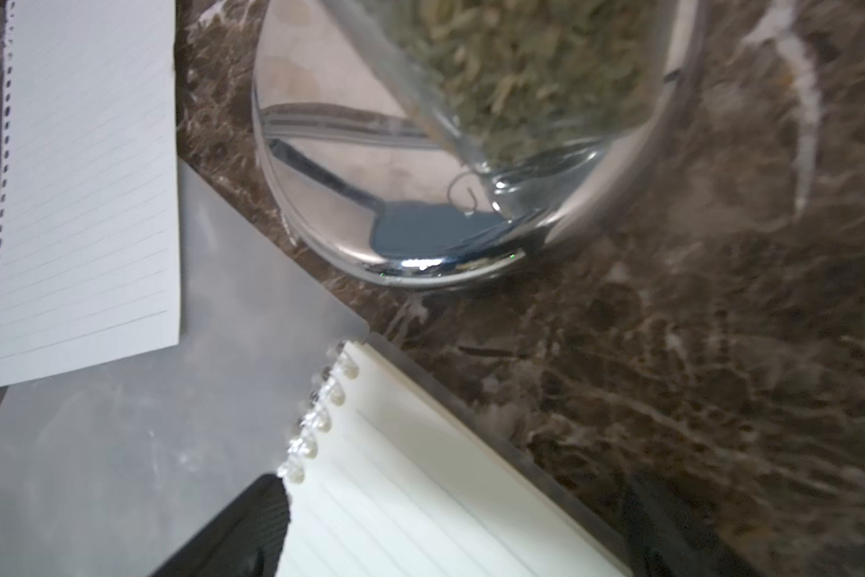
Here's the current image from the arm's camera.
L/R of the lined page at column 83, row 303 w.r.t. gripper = Left.
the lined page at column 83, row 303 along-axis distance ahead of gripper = 4.2 in.
